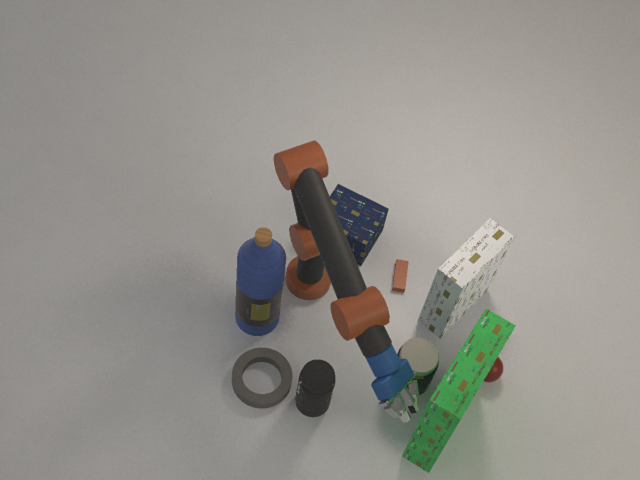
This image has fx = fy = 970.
How far back from the lens is the block at (x=400, y=275)? A rough figure will do.

2.0 metres

How far back from the lens is the jar at (x=315, y=388)? A rough figure will do.

1.7 metres

How far back from the lens is the bottle at (x=259, y=283)? A rough figure will do.

1.7 metres

How far back from the lens is the box at (x=465, y=277)? A rough figure will do.

1.8 metres

How far back from the lens is the spot at pixel (x=302, y=375)? A rough figure will do.

1.7 metres

